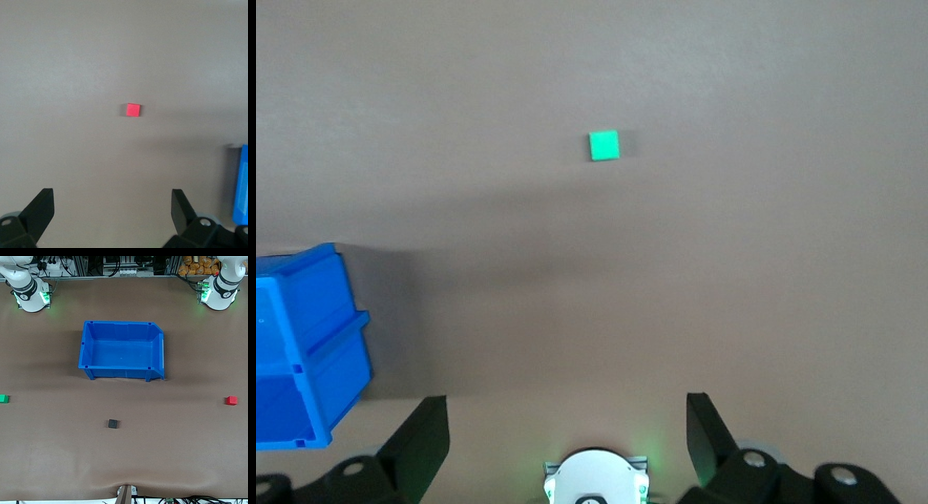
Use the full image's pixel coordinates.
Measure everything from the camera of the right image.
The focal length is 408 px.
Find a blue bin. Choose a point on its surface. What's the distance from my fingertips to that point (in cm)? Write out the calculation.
Where the fingertips would meet: pixel (567, 401), depth ≈ 16.4 cm
Blue bin: pixel (304, 346), depth ≈ 52.6 cm
Ahead = object depth − fingertip depth = 52.6 − 16.4 = 36.2 cm
Right of the fingertips ≈ -36.8 cm
Down from the fingertips ≈ 6.1 cm
Total distance = √(ahead² + right² + down²) = √(36.2² + (-36.8)² + 6.1²) = 52.0 cm
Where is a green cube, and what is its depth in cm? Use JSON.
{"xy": [604, 144], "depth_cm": 53.1}
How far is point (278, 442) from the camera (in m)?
0.550
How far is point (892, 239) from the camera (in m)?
0.582
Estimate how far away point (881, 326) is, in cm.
62.5
